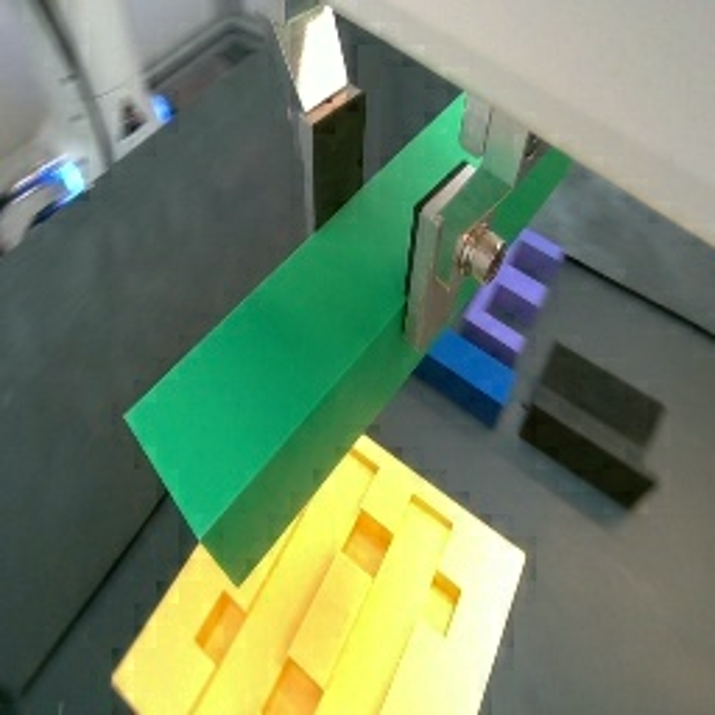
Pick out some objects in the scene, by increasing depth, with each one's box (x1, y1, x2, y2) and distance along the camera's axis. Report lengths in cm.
1. yellow slotted board: [112, 438, 525, 715]; 35.0 cm
2. blue block: [416, 330, 517, 427]; 45.3 cm
3. black block: [519, 344, 665, 506]; 47.2 cm
4. purple notched block: [503, 229, 564, 285]; 56.5 cm

